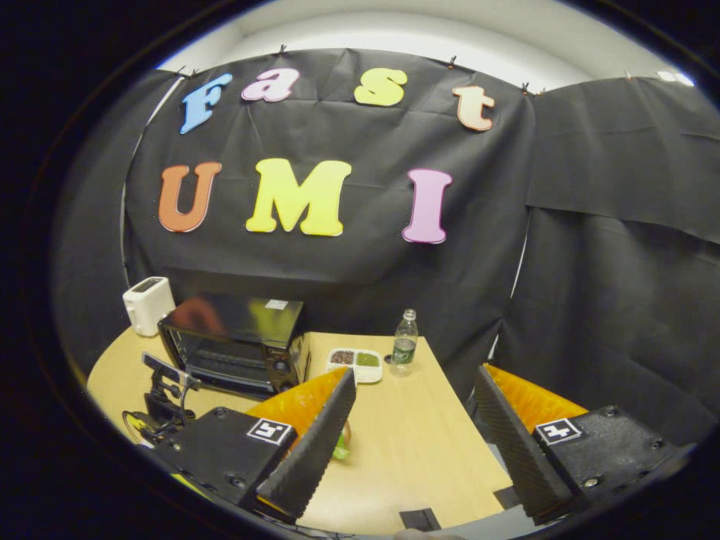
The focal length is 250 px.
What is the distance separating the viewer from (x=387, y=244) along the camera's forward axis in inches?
33.43

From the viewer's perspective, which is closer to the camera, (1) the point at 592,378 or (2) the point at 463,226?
(1) the point at 592,378

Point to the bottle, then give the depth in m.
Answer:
(405, 342), 0.619 m

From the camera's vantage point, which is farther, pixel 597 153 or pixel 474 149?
pixel 474 149

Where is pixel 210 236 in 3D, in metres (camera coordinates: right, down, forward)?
(-0.580, -0.142, 0.811)

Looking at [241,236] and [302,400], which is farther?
[241,236]

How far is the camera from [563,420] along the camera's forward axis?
0.174 feet

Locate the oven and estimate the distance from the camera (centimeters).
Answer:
(233, 339), 47.3 centimeters

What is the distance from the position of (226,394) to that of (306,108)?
3.542 ft

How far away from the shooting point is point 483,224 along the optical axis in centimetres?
85.7

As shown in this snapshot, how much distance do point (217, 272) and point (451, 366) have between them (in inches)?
42.19

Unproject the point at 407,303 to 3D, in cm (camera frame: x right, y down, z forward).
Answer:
(17.6, 14.1, 90.1)

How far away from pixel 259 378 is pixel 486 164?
1116mm

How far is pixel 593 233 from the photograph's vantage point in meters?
0.498

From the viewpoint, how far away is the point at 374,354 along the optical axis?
716 millimetres

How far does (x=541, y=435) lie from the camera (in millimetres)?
51

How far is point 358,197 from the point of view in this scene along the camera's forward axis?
82.5cm

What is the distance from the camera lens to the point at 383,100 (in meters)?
0.749

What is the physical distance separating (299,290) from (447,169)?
0.736 m
